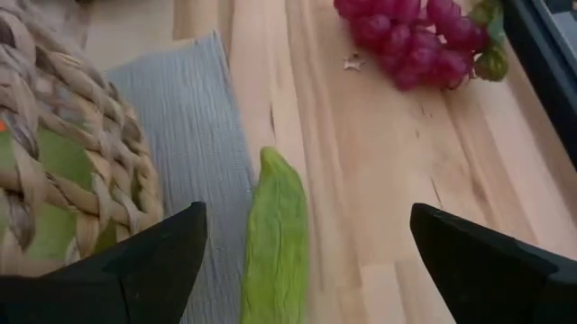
Operator: I need to know if pixel <244, 220> is closer than 300 millimeters to the camera.
Robot: yes
Operator: Pixel <309, 134> — depth? Answer in millimeters.
Robot: 229 millimeters
Operator: Compute the depth of pixel <296, 156> in camera coordinates. Answer in millimeters.
Robot: 223 millimeters
Operator: How far from the camera would you say pixel <182, 239> is? Answer in millimeters.
Robot: 84 millimeters
Operator: Is the camera more than 500 millimeters away from pixel <210, 62>?
Robot: no
Operator: Not the pixel distance, the real one: how far is pixel <210, 62> from pixel <345, 33>? Answer in millimeters.
Robot: 126 millimeters
Operator: Can you measure pixel <309, 134> to pixel <182, 239>? Answer in millimeters.
Robot: 159 millimeters
